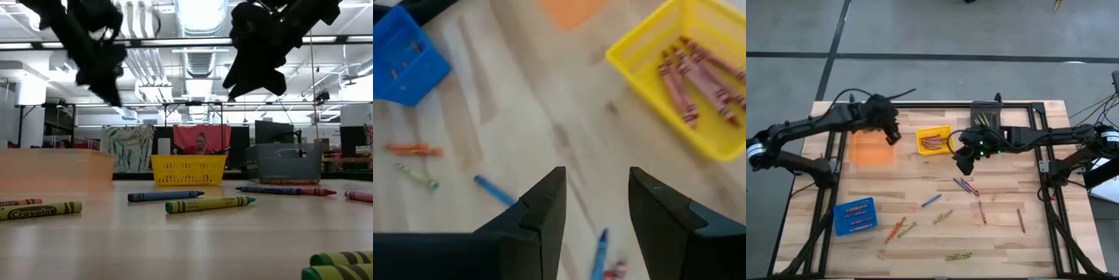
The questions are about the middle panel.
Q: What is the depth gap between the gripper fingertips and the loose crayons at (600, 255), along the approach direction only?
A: 90 mm
